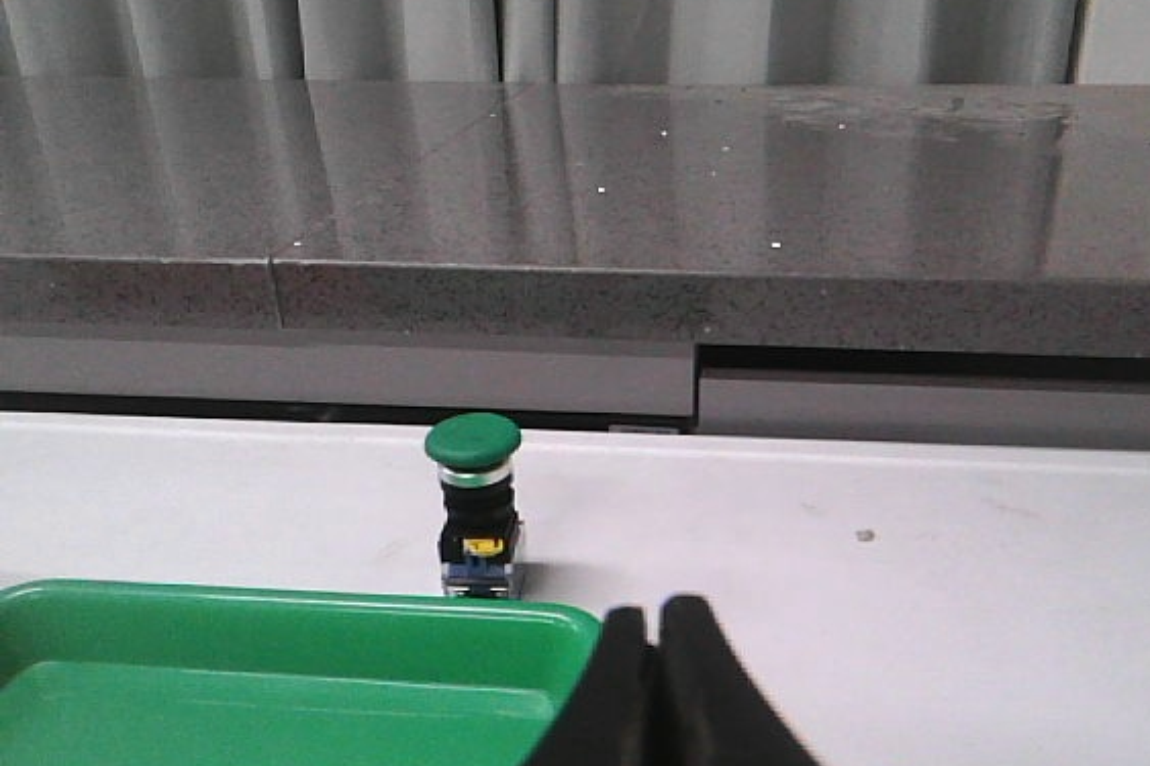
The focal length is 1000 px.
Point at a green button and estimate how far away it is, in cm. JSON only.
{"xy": [470, 442], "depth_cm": 39.3}
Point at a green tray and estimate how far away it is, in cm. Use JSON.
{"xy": [219, 752], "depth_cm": 35.0}
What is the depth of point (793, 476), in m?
0.516
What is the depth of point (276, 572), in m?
0.447
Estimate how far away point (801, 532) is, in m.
0.471
